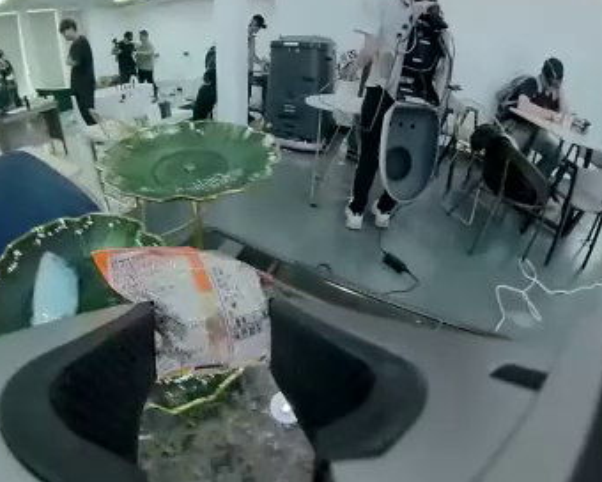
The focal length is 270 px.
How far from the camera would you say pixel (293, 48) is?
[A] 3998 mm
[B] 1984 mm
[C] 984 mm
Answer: [B]
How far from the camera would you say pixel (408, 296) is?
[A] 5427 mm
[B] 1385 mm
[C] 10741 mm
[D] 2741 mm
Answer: [B]
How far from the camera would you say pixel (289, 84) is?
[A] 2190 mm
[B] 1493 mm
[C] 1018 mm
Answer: [A]
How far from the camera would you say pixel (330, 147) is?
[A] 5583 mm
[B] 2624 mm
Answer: [B]
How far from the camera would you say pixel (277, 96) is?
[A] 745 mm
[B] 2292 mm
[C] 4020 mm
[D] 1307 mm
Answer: [B]
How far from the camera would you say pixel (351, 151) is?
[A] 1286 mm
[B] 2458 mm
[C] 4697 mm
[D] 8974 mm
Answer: [B]
